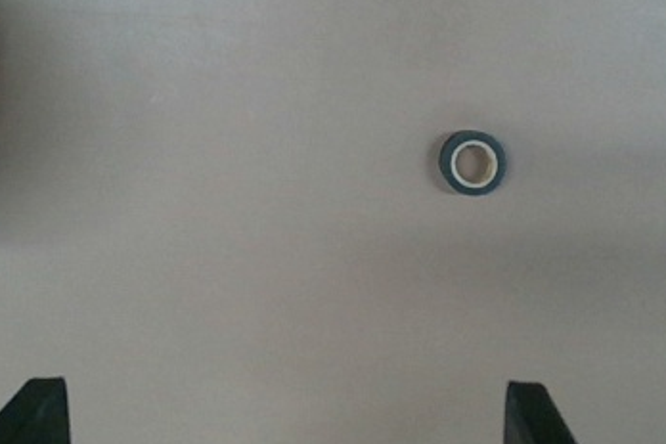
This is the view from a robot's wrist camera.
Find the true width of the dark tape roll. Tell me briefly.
Around 2.2 in, I'd say.
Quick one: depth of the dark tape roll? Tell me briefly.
Maybe 24.2 in.
